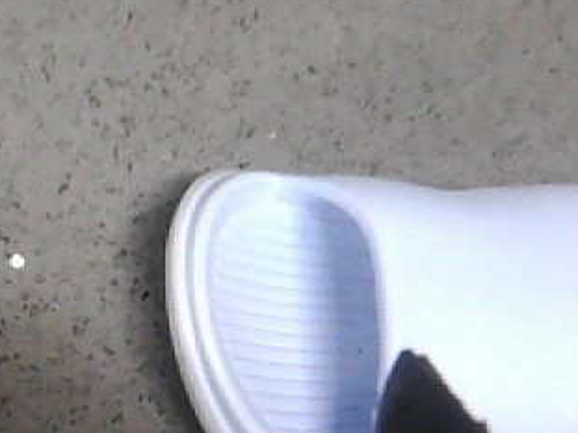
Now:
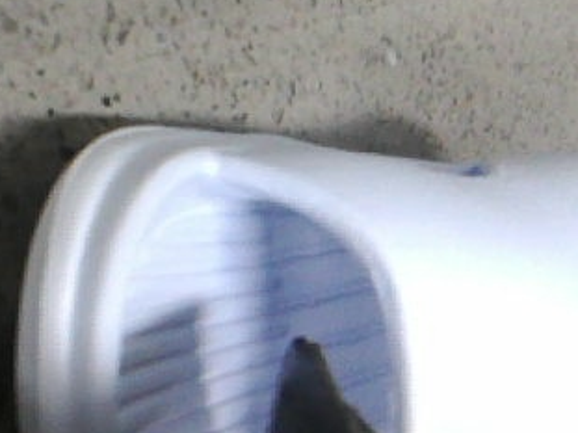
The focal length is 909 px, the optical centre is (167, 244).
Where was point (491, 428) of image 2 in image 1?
[459, 310]
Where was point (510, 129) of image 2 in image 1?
out of view
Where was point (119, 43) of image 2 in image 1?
[249, 136]
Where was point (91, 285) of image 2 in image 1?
[214, 224]
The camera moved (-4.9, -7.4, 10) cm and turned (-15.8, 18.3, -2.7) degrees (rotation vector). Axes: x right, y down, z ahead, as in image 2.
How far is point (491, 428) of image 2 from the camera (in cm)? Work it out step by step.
Match in image 1: (459, 310)
Lens distortion: small
Corrected for the turn = (459, 310) rotated by (15.8, -18.3, 2.7) degrees = (162, 64)
Shift in y = 64 - 428 = -364 px
Pixels from centre = 64 - 244 = -180 px
Depth = (focal length * move down - pixels from centre * move ahead) / shift = (909 * (-7.4) - (-180) * 10) / (-364) = (-6726.6 - (-1800)) / (-364) = -4926.6 / (-364) = 13.5 cm
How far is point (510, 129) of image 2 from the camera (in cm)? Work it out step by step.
Match in image 1: out of view, so can't triangulate
Estimated depth ≈ 25.5 cm
